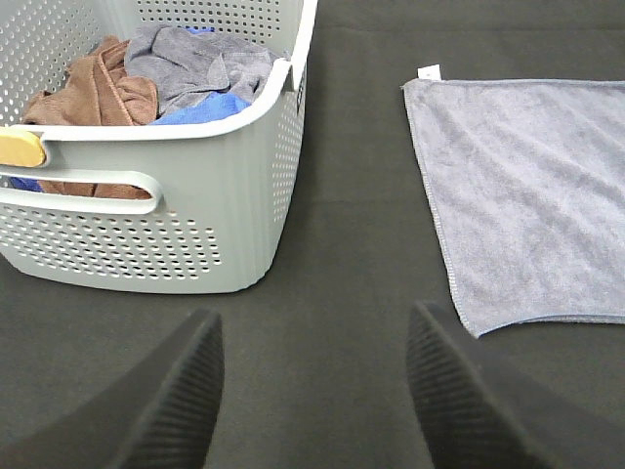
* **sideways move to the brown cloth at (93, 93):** left: 0.209 m
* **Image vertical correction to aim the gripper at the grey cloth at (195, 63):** up
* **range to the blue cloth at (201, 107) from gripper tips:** 0.376 m
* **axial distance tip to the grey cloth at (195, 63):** 0.425 m
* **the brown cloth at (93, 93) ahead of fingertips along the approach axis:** 0.391 m
